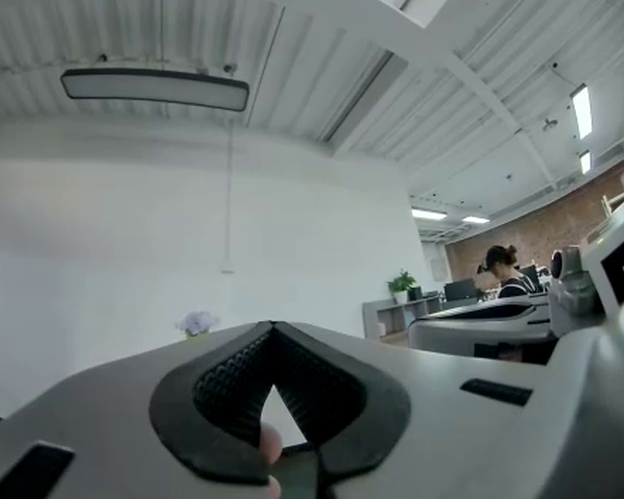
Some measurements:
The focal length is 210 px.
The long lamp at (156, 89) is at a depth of 0.797 metres.
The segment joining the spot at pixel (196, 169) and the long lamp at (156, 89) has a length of 0.667 metres.
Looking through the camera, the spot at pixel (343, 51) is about 1.114 metres away.
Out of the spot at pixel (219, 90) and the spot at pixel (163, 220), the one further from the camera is the spot at pixel (163, 220).
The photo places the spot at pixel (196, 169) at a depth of 1.388 metres.
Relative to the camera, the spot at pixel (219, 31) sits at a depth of 0.814 metres.
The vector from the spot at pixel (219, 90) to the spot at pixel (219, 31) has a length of 0.442 metres.
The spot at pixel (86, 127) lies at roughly 0.973 metres from the camera.
